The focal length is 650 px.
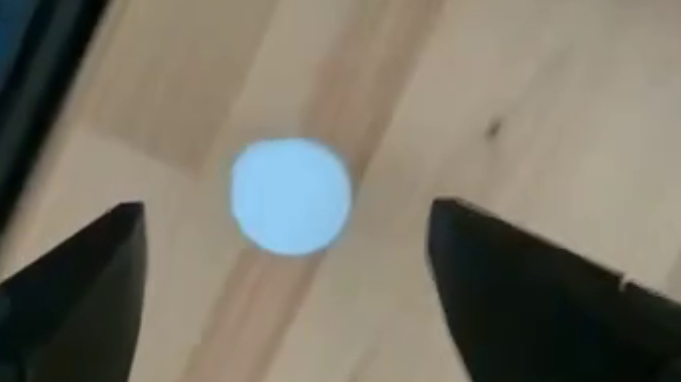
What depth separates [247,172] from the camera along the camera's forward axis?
14.1 centimetres

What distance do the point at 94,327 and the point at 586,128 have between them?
6.69 inches

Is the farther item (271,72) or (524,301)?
(271,72)

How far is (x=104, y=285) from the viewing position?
0.077m

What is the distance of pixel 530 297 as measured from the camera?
0.084m

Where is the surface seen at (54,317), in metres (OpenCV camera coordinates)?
(-0.030, 0.013, 0.065)

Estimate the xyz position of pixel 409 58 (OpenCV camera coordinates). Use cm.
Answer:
(2.1, -4.1, 20.2)

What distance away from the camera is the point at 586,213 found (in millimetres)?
209

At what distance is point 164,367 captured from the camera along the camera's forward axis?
0.211 m

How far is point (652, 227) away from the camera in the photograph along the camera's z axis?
210 mm

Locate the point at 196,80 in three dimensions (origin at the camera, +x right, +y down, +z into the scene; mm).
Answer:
(-47, -36, 200)

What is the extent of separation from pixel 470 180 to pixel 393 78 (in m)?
0.039

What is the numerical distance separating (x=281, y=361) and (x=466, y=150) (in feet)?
0.290

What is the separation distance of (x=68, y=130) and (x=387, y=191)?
106 mm

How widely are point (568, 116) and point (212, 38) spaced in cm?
11.2

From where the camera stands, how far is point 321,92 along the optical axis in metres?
0.202

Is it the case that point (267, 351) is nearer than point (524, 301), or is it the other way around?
point (524, 301)

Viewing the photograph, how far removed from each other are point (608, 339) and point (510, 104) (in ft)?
0.464

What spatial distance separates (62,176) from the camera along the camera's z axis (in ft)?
0.666

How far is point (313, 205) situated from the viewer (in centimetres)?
14.4
